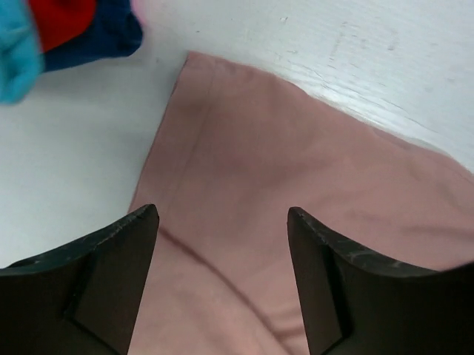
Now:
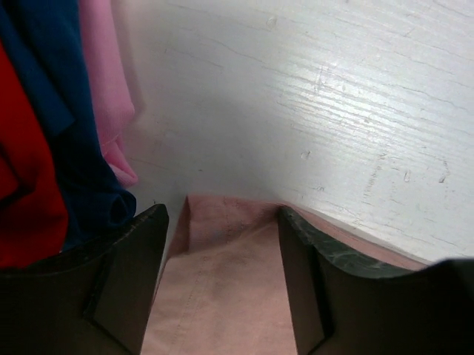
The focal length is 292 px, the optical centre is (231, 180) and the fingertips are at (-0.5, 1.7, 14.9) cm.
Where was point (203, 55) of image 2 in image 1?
out of view
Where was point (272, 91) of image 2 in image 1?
out of view
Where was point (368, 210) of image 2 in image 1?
[333, 73]
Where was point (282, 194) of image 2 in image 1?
[263, 55]
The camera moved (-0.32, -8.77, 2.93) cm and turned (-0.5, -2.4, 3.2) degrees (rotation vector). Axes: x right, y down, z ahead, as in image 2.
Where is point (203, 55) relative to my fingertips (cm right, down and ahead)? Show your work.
Same point in image 1: out of view, so can't triangulate
Depth by eye ≈ 13.2 cm
Right of the camera = (x − centre x) × depth / focal length = (203 − 231) × 13.2 / 292 = -1.3 cm
Down from the camera = (y − centre y) × depth / focal length = (55 − 180) × 13.2 / 292 = -5.7 cm
Offset = (right, down, depth) − fingertips = (-1.3, -5.7, 13.2) − (-0.5, 1.7, 14.9) = (-0.8, -7.4, -1.7) cm
Between the fingers? no
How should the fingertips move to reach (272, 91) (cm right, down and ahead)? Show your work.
Same point in image 1: out of view, so can't triangulate
Depth by eye ≈ 13.4 cm
Right of the camera = (x − centre x) × depth / focal length = (272 − 231) × 13.4 / 292 = 1.9 cm
Down from the camera = (y − centre y) × depth / focal length = (91 − 180) × 13.4 / 292 = -4.1 cm
Offset = (right, down, depth) − fingertips = (1.9, -4.1, 13.4) − (-0.5, 1.7, 14.9) = (2.4, -5.8, -1.5) cm
Between the fingers? no
